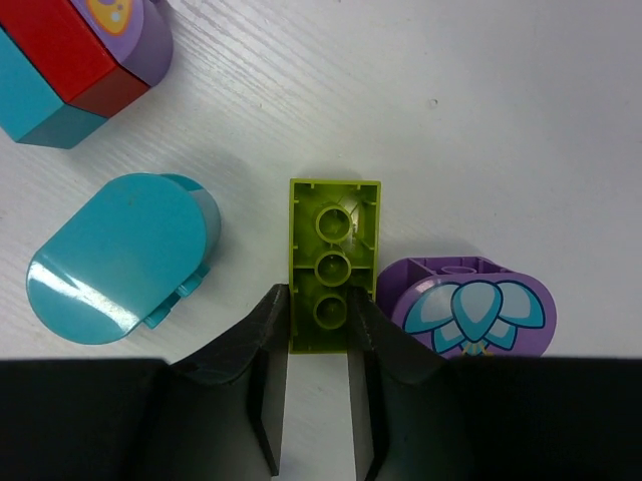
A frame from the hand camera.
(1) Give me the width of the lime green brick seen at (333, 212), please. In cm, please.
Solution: 3.1
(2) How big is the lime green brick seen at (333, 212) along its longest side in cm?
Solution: 6.3
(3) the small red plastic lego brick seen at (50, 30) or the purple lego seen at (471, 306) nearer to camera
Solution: small red plastic lego brick
